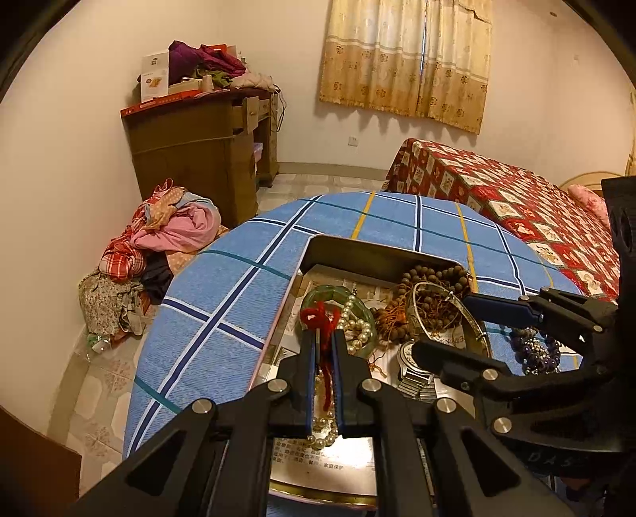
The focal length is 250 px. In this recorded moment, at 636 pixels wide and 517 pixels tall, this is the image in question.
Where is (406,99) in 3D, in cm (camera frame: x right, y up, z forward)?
(70.3, 143.2, 153.8)

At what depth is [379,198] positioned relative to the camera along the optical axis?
1.232ft

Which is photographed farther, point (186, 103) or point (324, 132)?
point (324, 132)

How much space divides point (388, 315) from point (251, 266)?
0.14 meters

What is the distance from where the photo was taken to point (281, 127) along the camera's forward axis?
181.5 cm

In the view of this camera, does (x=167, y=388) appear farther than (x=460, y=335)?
No

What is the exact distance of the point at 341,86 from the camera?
152.0 centimetres

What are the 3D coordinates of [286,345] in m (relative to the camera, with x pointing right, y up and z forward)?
(-0.026, -0.054, 0.177)

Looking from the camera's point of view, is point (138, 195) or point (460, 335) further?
point (138, 195)

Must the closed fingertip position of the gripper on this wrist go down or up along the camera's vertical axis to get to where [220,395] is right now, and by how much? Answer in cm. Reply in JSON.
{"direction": "down", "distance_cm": 4.5}

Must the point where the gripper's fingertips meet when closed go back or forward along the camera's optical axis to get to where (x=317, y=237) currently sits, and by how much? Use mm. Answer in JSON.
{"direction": "forward", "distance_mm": 87}

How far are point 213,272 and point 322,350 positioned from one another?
0.16 metres

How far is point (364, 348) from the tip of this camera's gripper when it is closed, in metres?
0.05

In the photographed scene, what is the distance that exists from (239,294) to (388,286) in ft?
0.46

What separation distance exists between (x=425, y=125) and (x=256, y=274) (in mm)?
2238

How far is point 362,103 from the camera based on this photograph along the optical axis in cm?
161.0

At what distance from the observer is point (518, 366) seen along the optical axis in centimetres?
16.5

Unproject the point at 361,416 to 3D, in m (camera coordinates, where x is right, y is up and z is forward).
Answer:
(0.013, -0.046, 0.068)

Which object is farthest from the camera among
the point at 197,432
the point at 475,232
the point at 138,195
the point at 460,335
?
the point at 138,195

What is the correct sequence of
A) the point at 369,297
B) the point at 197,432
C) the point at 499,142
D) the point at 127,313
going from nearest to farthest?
the point at 197,432 < the point at 369,297 < the point at 127,313 < the point at 499,142

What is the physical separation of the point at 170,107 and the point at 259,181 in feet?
3.63

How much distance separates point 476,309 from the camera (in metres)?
0.14

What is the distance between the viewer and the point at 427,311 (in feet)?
0.64

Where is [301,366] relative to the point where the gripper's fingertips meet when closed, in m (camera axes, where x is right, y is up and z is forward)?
(-0.007, -0.001, -0.040)

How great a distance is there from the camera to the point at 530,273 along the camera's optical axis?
0.26 m

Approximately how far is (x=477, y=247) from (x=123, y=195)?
1.34 meters

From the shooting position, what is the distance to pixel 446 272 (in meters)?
0.20
